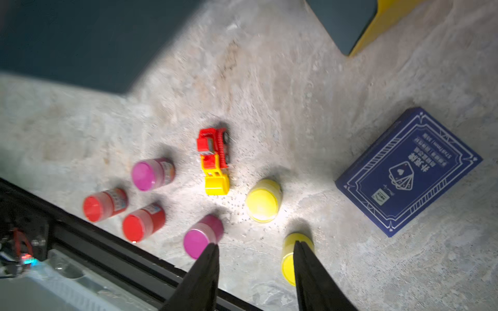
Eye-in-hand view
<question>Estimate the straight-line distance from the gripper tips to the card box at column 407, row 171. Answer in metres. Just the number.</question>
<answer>0.146</answer>
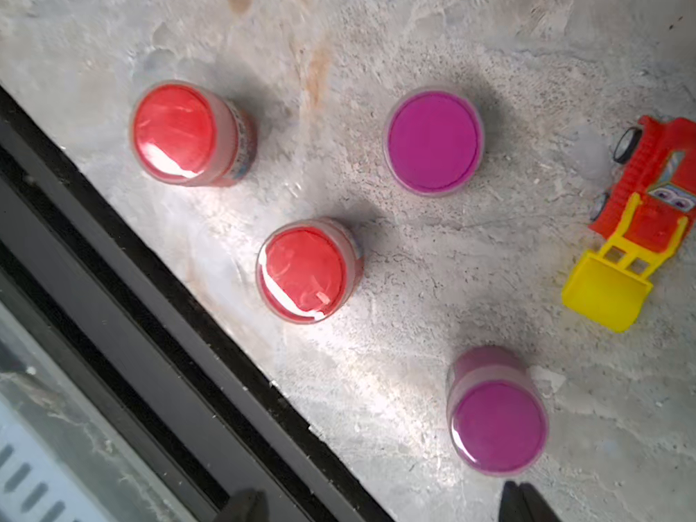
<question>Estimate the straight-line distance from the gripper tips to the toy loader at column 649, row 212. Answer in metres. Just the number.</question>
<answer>0.126</answer>
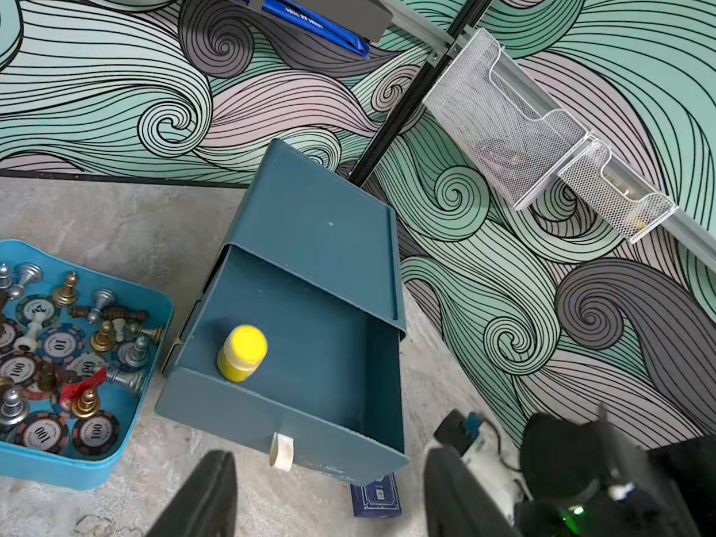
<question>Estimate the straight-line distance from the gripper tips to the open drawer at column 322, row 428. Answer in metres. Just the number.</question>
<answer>0.188</answer>
